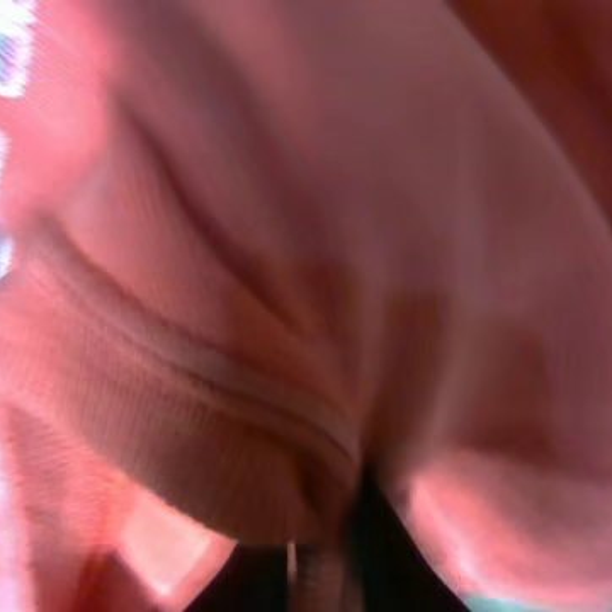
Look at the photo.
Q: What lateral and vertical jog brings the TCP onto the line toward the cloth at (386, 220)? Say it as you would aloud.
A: right by one centimetre, up by four centimetres
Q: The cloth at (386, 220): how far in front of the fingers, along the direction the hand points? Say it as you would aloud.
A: four centimetres
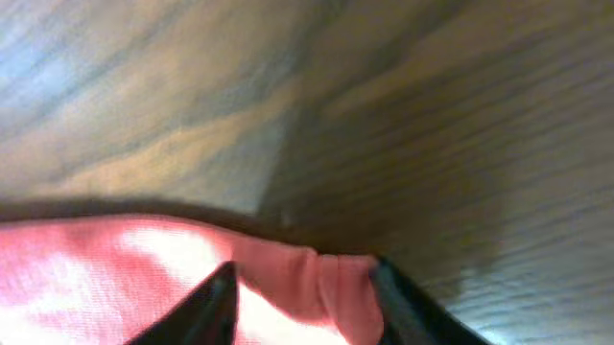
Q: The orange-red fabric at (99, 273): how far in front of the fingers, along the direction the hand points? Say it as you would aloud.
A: two centimetres
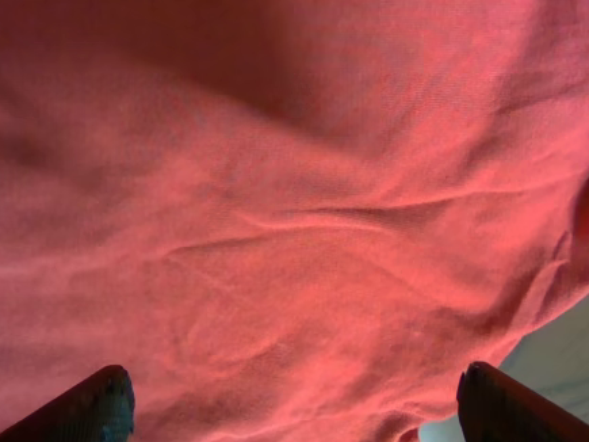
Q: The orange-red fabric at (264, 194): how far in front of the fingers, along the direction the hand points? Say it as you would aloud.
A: seven centimetres
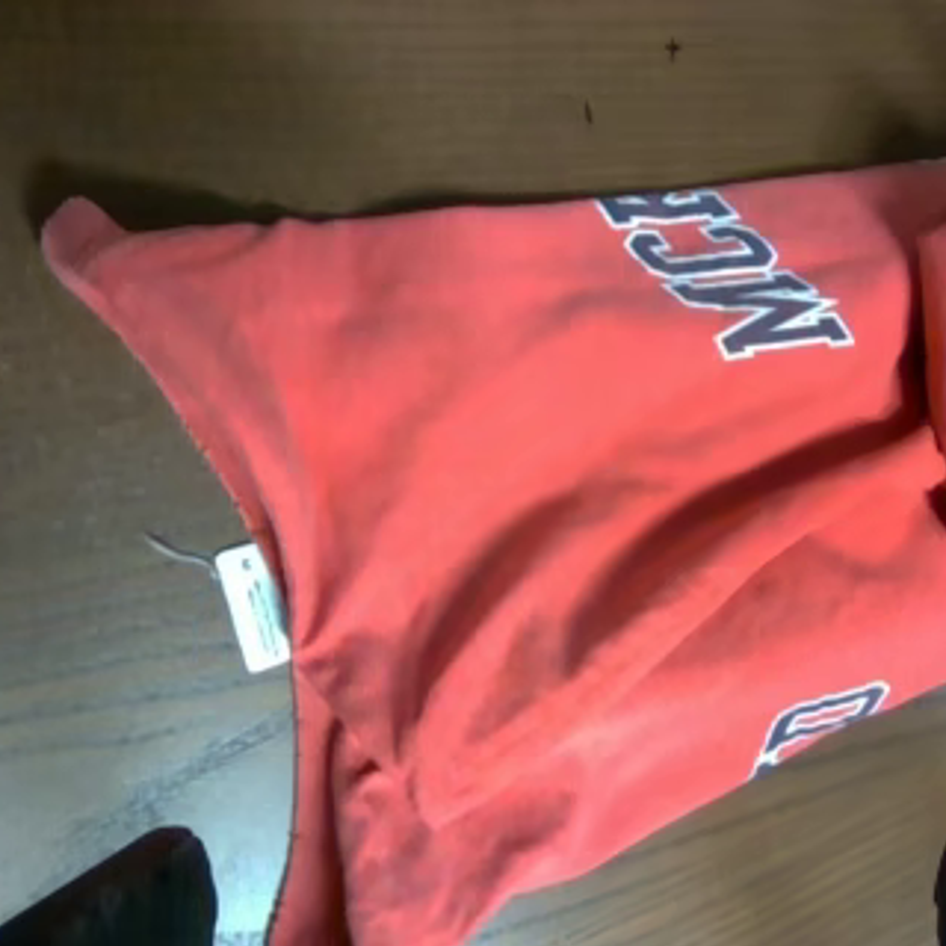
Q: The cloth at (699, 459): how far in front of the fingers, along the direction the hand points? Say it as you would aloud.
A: twenty centimetres
